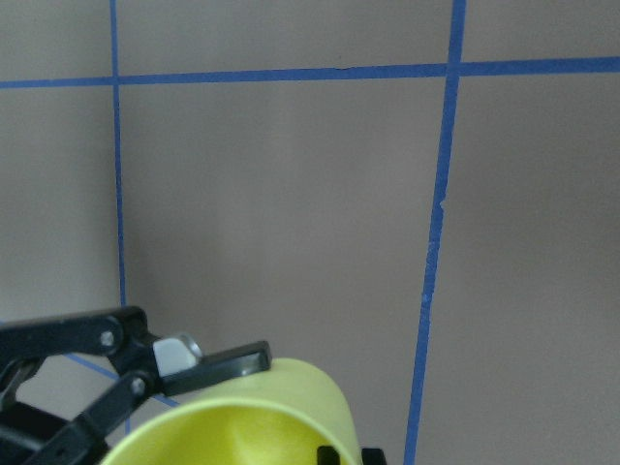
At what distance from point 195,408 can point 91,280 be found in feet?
1.81

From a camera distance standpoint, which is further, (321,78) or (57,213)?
(57,213)

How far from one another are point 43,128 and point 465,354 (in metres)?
0.62

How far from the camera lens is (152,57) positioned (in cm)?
50.4

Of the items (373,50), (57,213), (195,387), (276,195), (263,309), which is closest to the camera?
(195,387)

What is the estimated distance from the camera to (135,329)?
0.636 ft

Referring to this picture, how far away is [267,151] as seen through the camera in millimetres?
443

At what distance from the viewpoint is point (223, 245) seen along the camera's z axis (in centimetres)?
49.2

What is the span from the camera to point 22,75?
64.0cm

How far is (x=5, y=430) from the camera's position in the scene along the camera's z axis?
0.620 feet

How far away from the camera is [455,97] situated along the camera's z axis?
1.136ft

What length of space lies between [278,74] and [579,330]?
33.2cm

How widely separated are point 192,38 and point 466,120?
11.79 inches

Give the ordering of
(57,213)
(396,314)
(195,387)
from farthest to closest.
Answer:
(57,213) → (396,314) → (195,387)

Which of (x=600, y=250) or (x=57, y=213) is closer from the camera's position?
(x=600, y=250)

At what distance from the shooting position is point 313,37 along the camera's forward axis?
400 millimetres

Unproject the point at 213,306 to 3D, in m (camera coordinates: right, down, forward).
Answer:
(-0.111, 0.087, 0.513)

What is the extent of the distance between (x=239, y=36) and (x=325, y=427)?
1.305 ft

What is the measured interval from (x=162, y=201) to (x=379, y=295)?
285mm

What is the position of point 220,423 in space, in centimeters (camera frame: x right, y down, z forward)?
(-3.9, 8.3, 19.2)

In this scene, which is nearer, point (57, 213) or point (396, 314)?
point (396, 314)

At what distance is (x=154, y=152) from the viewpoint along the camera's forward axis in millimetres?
525

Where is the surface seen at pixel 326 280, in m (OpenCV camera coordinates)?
(0.016, 0.048, 0.430)
